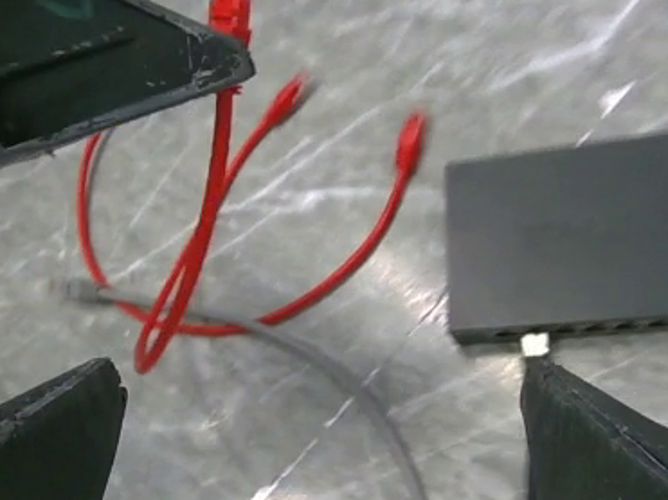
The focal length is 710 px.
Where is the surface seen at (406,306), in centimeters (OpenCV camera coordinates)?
(4.1, 3.2, 40.1)

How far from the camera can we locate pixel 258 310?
435 millimetres

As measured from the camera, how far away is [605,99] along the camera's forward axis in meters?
0.408

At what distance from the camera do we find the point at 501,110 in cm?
43.0

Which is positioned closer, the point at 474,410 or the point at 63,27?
the point at 63,27

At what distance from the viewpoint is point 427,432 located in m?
0.368

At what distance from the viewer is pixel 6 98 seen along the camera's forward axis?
21.4 cm

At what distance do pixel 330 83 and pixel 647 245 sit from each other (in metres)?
0.239

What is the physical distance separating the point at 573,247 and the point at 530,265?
0.90 inches

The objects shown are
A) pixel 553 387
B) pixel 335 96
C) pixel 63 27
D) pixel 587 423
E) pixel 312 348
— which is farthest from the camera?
pixel 335 96

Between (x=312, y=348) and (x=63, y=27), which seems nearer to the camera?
(x=63, y=27)

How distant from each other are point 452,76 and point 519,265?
15.1 cm

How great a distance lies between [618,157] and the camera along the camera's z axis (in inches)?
14.34

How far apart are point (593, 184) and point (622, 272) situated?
51mm

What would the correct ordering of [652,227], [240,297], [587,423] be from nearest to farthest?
1. [587,423]
2. [652,227]
3. [240,297]

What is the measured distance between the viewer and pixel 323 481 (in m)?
0.377

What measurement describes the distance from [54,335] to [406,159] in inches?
10.52

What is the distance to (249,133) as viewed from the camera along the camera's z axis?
495mm

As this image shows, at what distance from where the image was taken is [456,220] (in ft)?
1.255

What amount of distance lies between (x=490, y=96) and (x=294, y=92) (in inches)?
5.29

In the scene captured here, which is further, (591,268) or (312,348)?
(312,348)

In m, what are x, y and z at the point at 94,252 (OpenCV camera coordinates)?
(-0.169, 0.002, 0.503)

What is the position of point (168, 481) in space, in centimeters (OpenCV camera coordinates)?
(-9.7, 13.6, 41.1)
